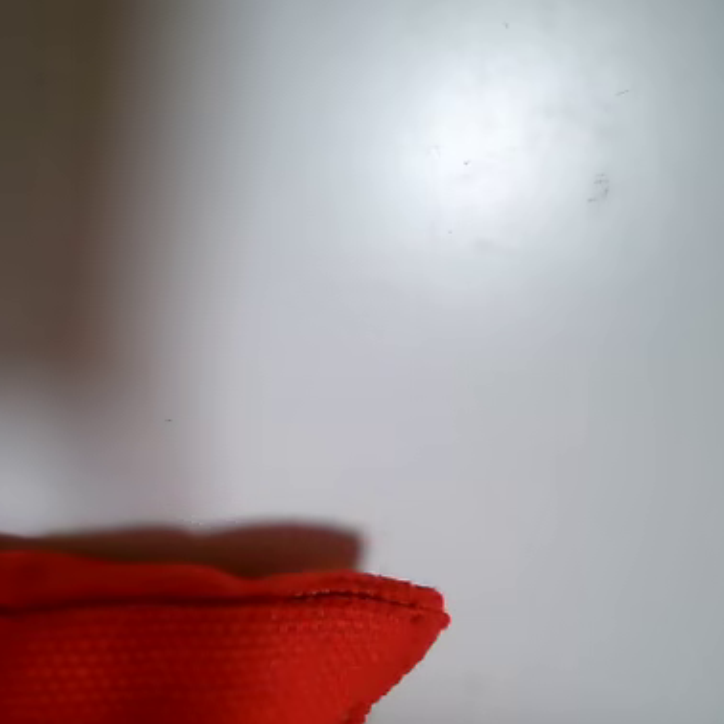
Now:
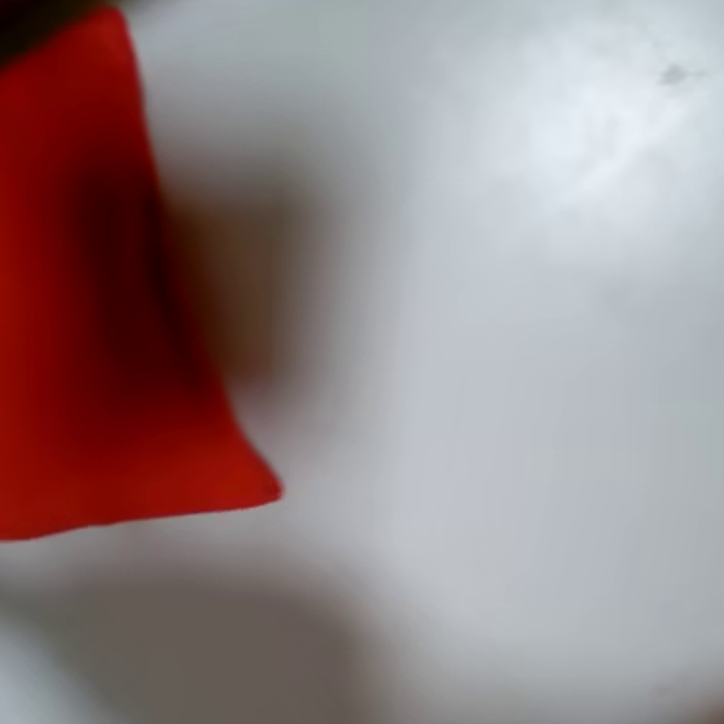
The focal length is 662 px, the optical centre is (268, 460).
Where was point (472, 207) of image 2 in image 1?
out of view
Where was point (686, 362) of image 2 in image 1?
out of view
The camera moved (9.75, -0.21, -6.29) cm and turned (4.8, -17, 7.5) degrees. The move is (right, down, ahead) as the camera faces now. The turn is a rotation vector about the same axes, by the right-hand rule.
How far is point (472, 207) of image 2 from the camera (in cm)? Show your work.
Match in image 1: out of view, so can't triangulate
Depth by eye ~ 10.7 cm
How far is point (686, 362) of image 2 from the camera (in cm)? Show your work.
Match in image 1: out of view, so can't triangulate
Depth by eye ~ 11.0 cm
